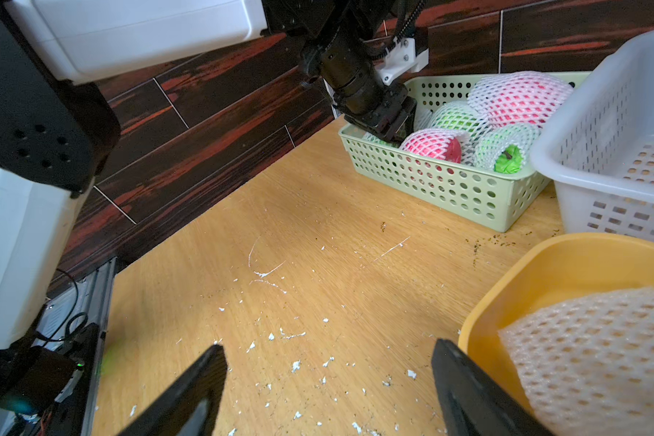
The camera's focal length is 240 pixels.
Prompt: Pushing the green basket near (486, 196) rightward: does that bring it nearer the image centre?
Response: no

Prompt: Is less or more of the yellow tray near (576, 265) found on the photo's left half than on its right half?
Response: less

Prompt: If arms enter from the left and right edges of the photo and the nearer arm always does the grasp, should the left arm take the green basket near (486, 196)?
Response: no

